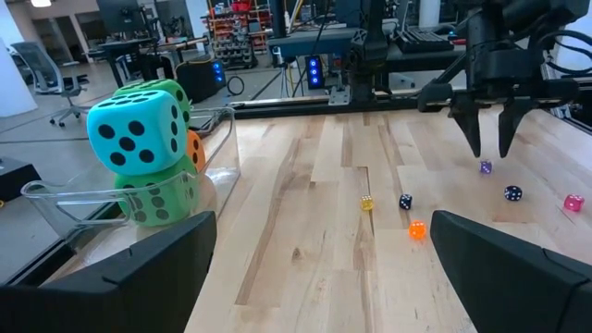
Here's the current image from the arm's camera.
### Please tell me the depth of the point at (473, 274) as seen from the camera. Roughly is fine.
Approximately 9 centimetres

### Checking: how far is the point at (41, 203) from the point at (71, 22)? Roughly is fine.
Approximately 566 centimetres

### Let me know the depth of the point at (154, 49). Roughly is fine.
Approximately 417 centimetres

